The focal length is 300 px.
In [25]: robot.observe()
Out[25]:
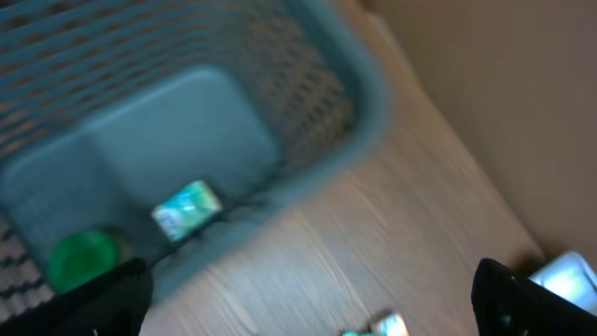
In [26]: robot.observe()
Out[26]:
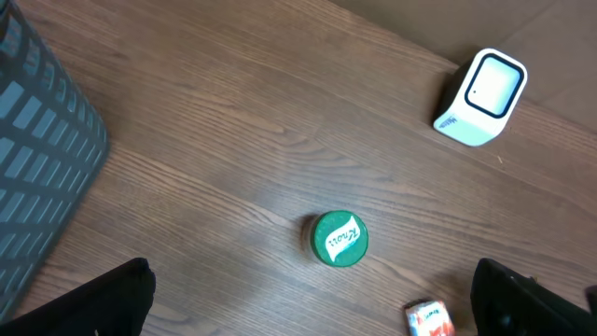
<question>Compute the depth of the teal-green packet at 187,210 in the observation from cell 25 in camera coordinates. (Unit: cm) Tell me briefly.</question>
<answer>The teal-green packet at 187,210 in the observation from cell 25 sits about 42.7 cm away.</answer>
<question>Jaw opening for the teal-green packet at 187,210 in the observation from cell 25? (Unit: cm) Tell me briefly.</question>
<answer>5.9 cm, roughly.</answer>
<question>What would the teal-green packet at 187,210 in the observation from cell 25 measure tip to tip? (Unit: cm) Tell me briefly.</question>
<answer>I'd put the teal-green packet at 187,210 in the observation from cell 25 at 8.6 cm.</answer>
